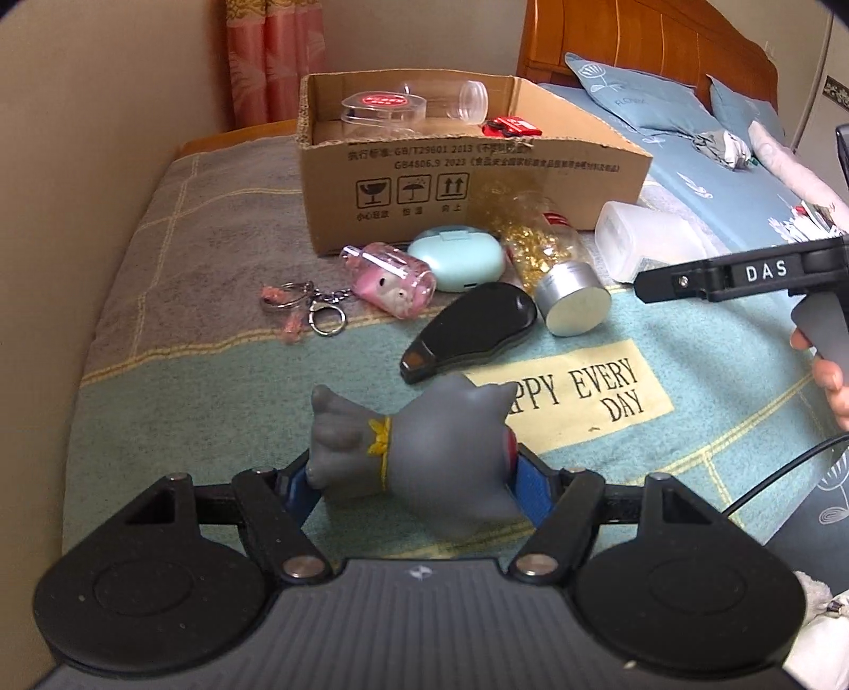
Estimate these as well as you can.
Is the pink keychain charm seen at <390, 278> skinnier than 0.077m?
yes
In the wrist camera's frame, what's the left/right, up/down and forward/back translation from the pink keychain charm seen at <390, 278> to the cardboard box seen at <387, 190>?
0.00m to the left / 0.06m up / 0.01m forward
